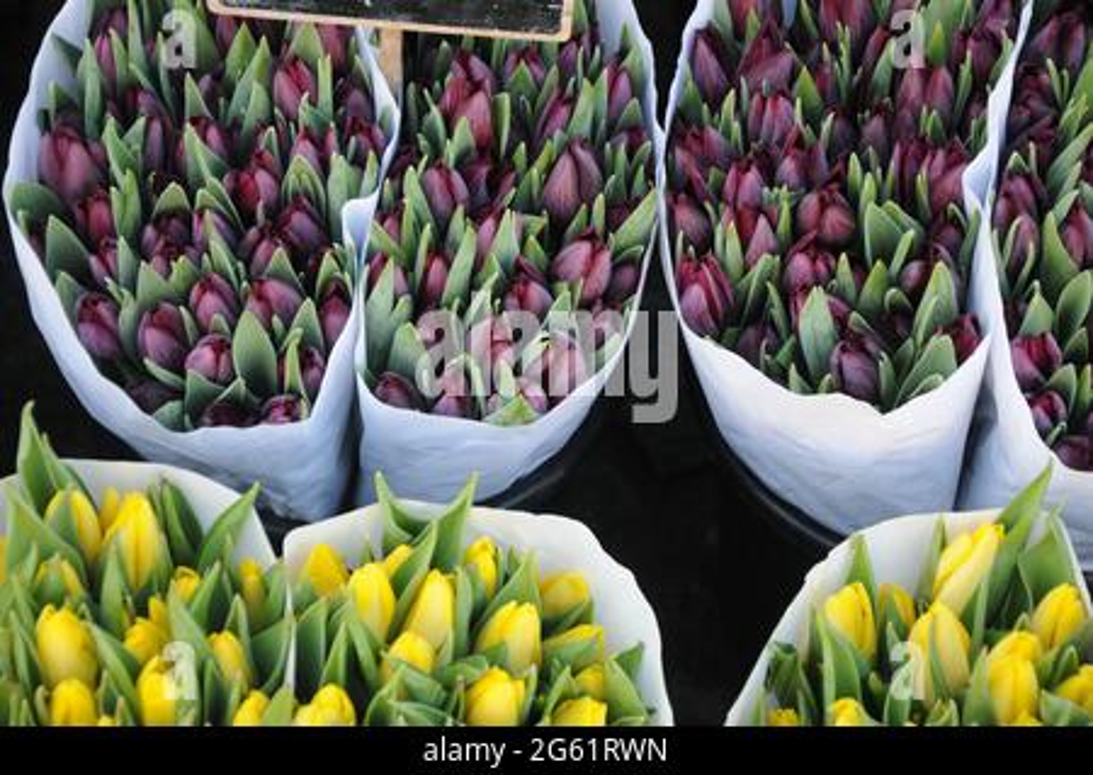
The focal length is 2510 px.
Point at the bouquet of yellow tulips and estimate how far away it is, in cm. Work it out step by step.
Pixel: (448, 632)
Edge pixels: (292, 598), (637, 666)
Size in the image = sqrt((637 - 292)^2 + (666 - 598)^2) = 352 px
True size: about 20.1 cm
Depth = focal length * true size / size in the image = 2510 * 20.1 / 352 = 143.3 cm
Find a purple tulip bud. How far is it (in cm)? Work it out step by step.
Pixel: (572, 183)
Edge pixels: (557, 222), (586, 144)
Size in the image = sqrt((586 - 557)^2 + (222 - 144)^2) = 83 px
True size: about 5.5 cm
Depth = focal length * true size / size in the image = 2510 * 5.5 / 83 = 166.3 cm
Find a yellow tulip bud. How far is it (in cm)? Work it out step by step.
Pixel: (946, 647)
Edge pixels: (936, 603), (953, 691)
Size in the image = sqrt((953 - 936)^2 + (691 - 603)^2) = 90 px
True size: about 5.1 cm
Depth = focal length * true size / size in the image = 2510 * 5.1 / 90 = 142.2 cm
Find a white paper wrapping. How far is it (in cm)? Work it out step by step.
Pixel: (547, 555)
Edge pixels: (295, 530), (659, 628)
Size in the image = sqrt((659 - 295)^2 + (628 - 530)^2) = 377 px
True size: about 22.8 cm
Depth = focal length * true size / size in the image = 2510 * 22.8 / 377 = 151.8 cm
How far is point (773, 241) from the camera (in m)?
1.640
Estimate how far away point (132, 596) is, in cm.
145.5
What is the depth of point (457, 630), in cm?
143.9
